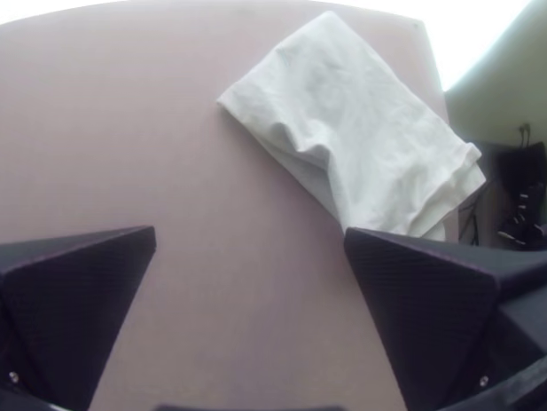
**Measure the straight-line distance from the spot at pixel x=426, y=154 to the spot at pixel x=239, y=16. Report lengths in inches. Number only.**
13.0

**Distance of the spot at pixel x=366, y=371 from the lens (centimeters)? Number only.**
32.9

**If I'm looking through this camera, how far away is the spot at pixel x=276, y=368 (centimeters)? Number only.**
32.6

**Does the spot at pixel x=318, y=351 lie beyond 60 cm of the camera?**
Nope.

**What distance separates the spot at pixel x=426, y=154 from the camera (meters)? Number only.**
0.306

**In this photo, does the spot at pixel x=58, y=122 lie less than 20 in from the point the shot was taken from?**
Yep.

